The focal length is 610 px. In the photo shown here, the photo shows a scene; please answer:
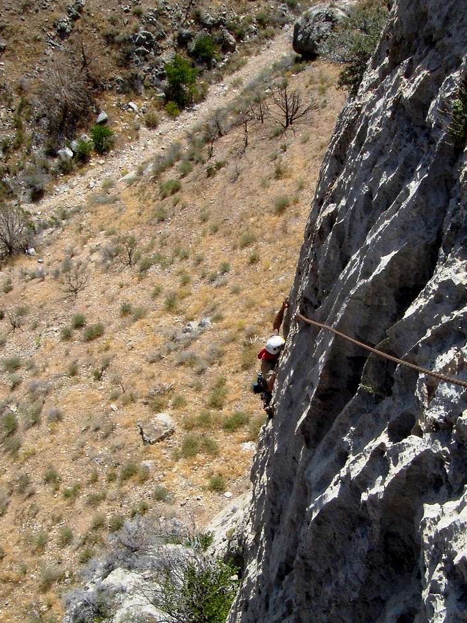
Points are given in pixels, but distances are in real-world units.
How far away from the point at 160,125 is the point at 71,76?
3.99m

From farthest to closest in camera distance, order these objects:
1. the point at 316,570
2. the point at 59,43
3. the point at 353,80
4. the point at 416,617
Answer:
1. the point at 59,43
2. the point at 353,80
3. the point at 316,570
4. the point at 416,617

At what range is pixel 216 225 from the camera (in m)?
16.2

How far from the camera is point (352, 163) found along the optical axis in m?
5.24

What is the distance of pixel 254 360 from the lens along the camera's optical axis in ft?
40.1

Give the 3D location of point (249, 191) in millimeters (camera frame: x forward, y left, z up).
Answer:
(16639, -448, 3235)

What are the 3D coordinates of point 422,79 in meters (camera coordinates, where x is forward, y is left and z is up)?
(4.19, -1.29, 1.57)

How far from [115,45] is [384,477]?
2496 centimetres

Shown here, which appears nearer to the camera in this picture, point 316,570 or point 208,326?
point 316,570

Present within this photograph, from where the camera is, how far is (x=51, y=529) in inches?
428

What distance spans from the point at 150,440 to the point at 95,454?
115 cm

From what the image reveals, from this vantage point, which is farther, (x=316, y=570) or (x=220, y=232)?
(x=220, y=232)

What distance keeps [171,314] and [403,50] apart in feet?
32.9

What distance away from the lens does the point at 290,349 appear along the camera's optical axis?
620 centimetres

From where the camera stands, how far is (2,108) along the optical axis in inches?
937

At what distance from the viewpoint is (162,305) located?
14.7 meters

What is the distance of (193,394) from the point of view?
12100 mm

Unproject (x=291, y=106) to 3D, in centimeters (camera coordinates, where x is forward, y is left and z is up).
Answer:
(1880, -179, 621)

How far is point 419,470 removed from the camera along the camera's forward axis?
311 cm

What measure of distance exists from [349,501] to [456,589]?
1.16 metres

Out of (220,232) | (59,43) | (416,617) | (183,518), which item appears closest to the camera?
(416,617)

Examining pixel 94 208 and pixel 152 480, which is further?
pixel 94 208

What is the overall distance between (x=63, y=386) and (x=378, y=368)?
10816mm
